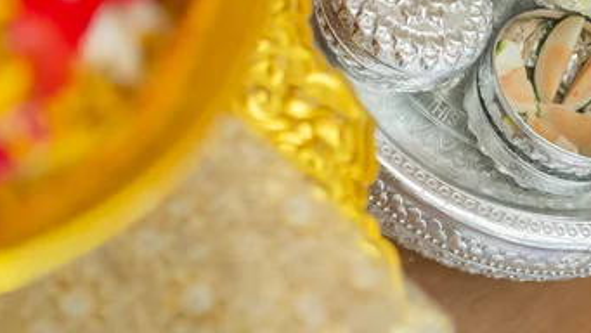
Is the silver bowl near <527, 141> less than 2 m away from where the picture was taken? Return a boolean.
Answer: True
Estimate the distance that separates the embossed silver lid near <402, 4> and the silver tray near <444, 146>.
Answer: About 0.074 m
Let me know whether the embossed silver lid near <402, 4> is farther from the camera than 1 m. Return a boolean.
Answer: False
